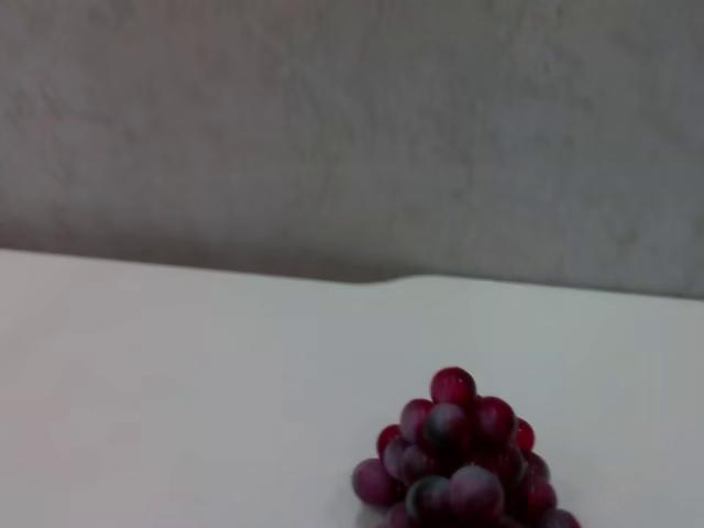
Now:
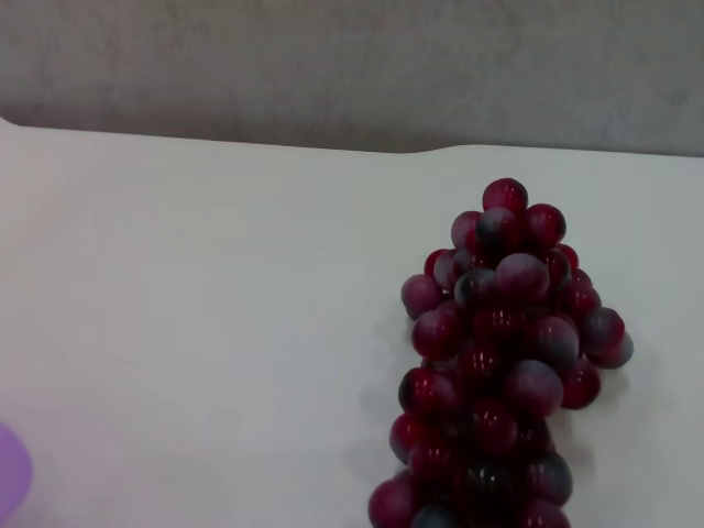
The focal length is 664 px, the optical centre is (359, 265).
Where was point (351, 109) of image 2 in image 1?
[307, 236]
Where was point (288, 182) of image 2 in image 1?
[240, 318]
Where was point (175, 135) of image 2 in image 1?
[127, 255]
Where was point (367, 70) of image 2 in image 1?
[324, 201]
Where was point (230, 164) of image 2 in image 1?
[181, 296]
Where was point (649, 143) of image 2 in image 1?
[601, 279]
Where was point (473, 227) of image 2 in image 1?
[422, 420]
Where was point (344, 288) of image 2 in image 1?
[293, 455]
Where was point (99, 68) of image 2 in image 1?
[50, 189]
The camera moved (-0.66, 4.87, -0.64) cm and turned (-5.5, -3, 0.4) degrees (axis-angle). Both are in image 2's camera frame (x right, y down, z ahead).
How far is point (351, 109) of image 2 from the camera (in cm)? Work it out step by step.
Match in image 1: (307, 236)
Lens distortion: small
Without the rotation = (307, 236) rotated by (5.5, 3, -0.4) degrees = (341, 172)
Shift in y = 172 - 109 = 63 px
Pixels from centre = 172 - 265 = -93 px
Depth = (focal length × move down - pixels from centre × move ahead) / shift = (664 × 4.87 - (-93) × (-0.64)) / 63 = (3233.68 - 59.52) / 63 = 3174.16 / 63 = 50.4 cm
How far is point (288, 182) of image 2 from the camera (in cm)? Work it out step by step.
Match in image 1: (240, 318)
Lens distortion: small
Without the rotation = (240, 318) rotated by (5.5, 3, -0.4) degrees = (276, 255)
Shift in y = 255 - 182 = 73 px
Pixels from centre = 255 - 265 = -10 px
Depth = (focal length × move down - pixels from centre × move ahead) / shift = (664 × 4.87 - (-10) × (-0.64)) / 73 = (3233.68 - 6.4) / 73 = 3227.28 / 73 = 44.2 cm
